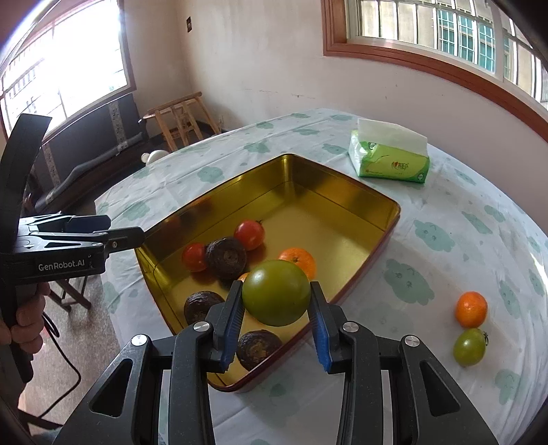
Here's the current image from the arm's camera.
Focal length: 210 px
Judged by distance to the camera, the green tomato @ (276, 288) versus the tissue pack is closer.
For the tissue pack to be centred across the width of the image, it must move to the left.
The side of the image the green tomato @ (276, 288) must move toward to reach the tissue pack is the right.
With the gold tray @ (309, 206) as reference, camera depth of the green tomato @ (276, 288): closer.
